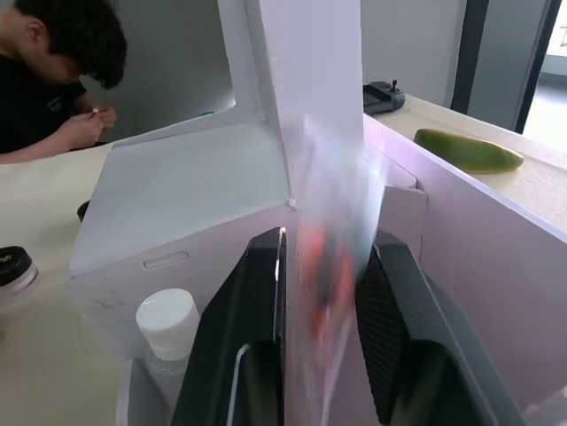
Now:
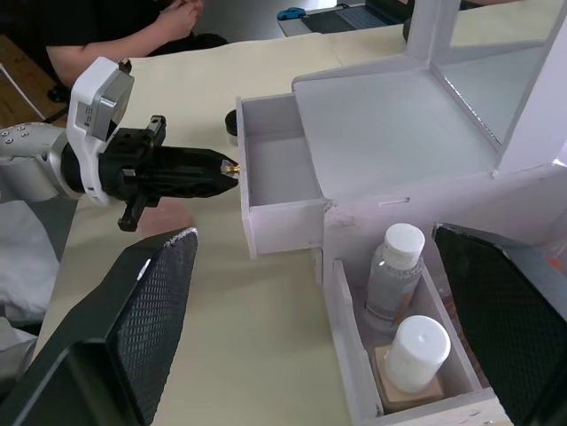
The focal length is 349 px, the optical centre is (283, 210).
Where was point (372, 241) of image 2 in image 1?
hidden
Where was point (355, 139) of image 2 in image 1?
[147, 194]
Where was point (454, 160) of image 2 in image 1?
[258, 198]
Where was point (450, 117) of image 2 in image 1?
[271, 157]
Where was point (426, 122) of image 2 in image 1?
[242, 165]
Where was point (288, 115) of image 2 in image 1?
hidden
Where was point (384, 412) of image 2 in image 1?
out of view
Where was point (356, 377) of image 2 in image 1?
out of view
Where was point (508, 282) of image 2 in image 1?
on the gripper
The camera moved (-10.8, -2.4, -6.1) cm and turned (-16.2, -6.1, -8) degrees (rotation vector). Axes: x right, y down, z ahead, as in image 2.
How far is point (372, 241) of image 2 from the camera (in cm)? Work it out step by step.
Same point in image 1: hidden, so can't triangulate
Estimated depth ≈ 24.9 cm
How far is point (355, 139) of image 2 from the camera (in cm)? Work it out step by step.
Same point in image 1: (147, 194)
Lens distortion: small
Without the rotation = (147, 194) rotated by (16.2, 6.1, 8) degrees = (192, 76)
Shift in x = 192 - 355 = -163 px
Pixels from centre = 192 - 283 = -91 px
Depth = (focal length × move right - pixels from centre × move ahead) / shift = (349 × (-10.8) - (-91) × (-6.1)) / (-163) = (-3769.2 - 555.1) / (-163) = -4324.3 / (-163) = 26.5 cm
